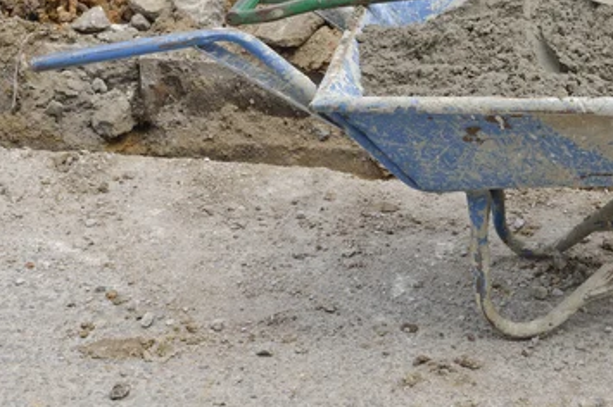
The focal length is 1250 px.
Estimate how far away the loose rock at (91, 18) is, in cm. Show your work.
Edge pixels: (71, 24), (111, 23)
Physical span ~ 18.0 cm
Apparent span = sqrt((111 - 71)**2 + (24 - 23)**2) = 40 px
Depth = focal length * physical span / apparent span = 1250 * 18.0 / 40 = 562.5 cm
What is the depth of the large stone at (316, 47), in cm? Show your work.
Edge pixels: (333, 28), (303, 71)
Physical span ~ 23.1 cm
Apparent span = sqrt((333 - 303)**2 + (71 - 28)**2) = 52 px
Depth = focal length * physical span / apparent span = 1250 * 23.1 / 52 = 555.3 cm
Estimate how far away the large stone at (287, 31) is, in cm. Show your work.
Edge pixels: (254, 36), (324, 20)
Physical span ~ 31.0 cm
Apparent span = sqrt((324 - 254)**2 + (36 - 20)**2) = 72 px
Depth = focal length * physical span / apparent span = 1250 * 31.0 / 72 = 538.2 cm
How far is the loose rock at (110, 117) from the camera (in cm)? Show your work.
Edge pixels: (113, 89), (113, 139)
Physical span ~ 22.1 cm
Apparent span = 139 - 89 = 50 px
Depth = focal length * physical span / apparent span = 1250 * 22.1 / 50 = 552.5 cm
